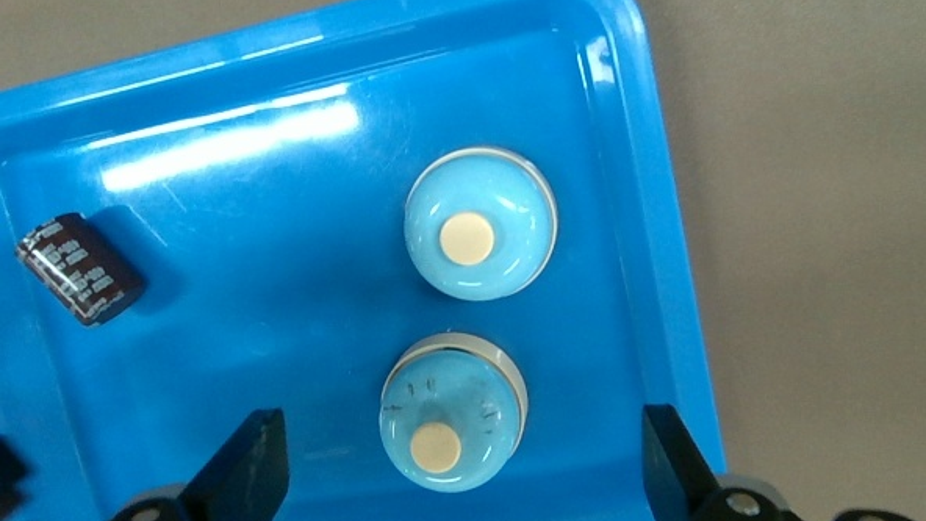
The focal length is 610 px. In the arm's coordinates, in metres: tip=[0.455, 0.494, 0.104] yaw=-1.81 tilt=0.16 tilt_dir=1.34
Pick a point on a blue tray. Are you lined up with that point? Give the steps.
Blue tray: pixel (247, 161)
Going straight down, the gripper lands at: (514, 305)
Error right in the image ≈ -0.119 m
Error up in the image ≈ 0.064 m
Image right, in the arm's axes = (cos(yaw), sin(yaw)) = (cos(-1.81), sin(-1.81)) = (-0.237, -0.972)
Image up, in the arm's axes = (-sin(yaw), cos(yaw)) = (0.972, -0.237)
Move = error right * image right + error up * image up = -0.119 * (-0.237, -0.972) + 0.064 * (0.972, -0.237) = (0.090, 0.100) m
New position = tip + move = (0.455, 0.494) + (0.090, 0.100) = (0.545, 0.594) m
Distance to move = sqrt(0.090^2 + 0.100^2) = 0.135 m
Lined up (within 0.02 m)? 0.135 >= 0.02, so no
